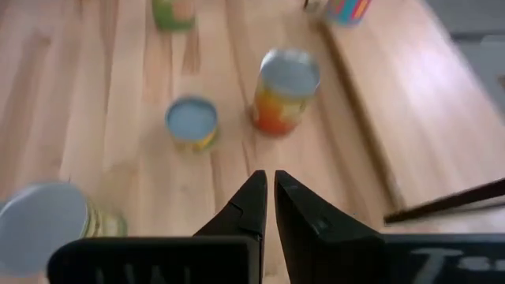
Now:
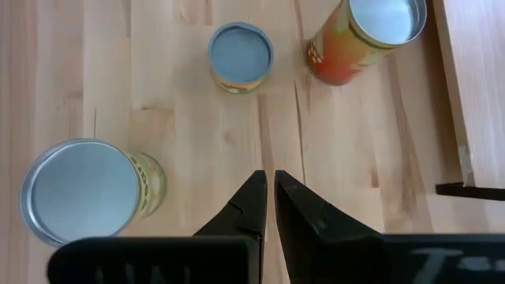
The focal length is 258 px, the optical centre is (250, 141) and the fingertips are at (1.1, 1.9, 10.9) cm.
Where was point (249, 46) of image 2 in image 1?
[199, 113]
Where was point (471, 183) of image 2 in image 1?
[403, 204]
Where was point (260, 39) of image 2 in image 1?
[208, 108]
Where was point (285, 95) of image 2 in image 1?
[234, 149]
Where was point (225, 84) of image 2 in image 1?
[181, 144]
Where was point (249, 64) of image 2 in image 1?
[199, 125]
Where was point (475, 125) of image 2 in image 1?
[395, 156]
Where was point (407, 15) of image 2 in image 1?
[309, 73]
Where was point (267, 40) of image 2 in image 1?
[213, 107]
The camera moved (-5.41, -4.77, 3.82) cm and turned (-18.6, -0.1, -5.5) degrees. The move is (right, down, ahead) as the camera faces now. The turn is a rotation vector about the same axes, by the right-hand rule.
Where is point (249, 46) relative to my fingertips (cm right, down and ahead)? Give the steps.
In image 1: (199, 113)
Lens distortion: small
Corrected for the turn = (199, 113) rotated by (18.6, 0.1, 5.5) degrees = (202, 16)
Shift in x = 202 − 249 = -47 px
Pixels from centre = 202 − 250 = -48 px
Depth = (focal length × move right − pixels from centre × move ahead) ÷ shift = (258 × (-5.41) − (-48) × 3.82) ÷ (-47) = (-1395.78 − (-183.36)) ÷ (-47) = -1212.42 ÷ (-47) = 25.8 cm
Right of the camera = (x − centre x) × depth ÷ focal length = (249 − 250) × 25.8 ÷ 258 = -0.1 cm
Down from the camera = (y − centre y) × depth ÷ focal length = (46 − 141) × 25.8 ÷ 258 = -9.5 cm
Offset = (right, down, depth) − fingertips = (-0.1, -9.5, 25.8) − (1.1, 1.9, 10.9) = (-1.2, -11.4, 14.9) cm
Would closing now pinch that exact spot? no
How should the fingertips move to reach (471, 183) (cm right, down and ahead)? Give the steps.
In image 1: (403, 204)
Lens distortion: small
Corrected for the turn = (403, 204) rotated by (18.6, 0.1, 5.5) degrees = (396, 133)
Shift in x = 396 − 471 = -75 px
Pixels from centre = 396 − 250 = 146 px
Depth = (focal length × move right − pixels from centre × move ahead) ÷ shift = (258 × (-5.41) − 146 × 3.82) ÷ (-75) = (-1395.78 − 557.72) ÷ (-75) = -1953.5 ÷ (-75) = 26.0 cm
Right of the camera ≈ 22.6 cm
Down from the camera ≈ 4.3 cm
Offset = (right, down, depth) − fingertips = (22.6, 4.3, 26.0) − (1.1, 1.9, 10.9) = (21.5, 2.4, 15.1) cm
Would closing now pinch that exact spot? no
